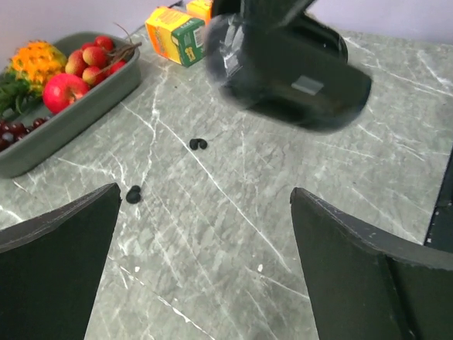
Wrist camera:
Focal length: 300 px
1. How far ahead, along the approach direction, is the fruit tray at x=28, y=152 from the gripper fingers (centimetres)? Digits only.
21.6
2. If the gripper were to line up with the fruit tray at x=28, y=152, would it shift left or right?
left
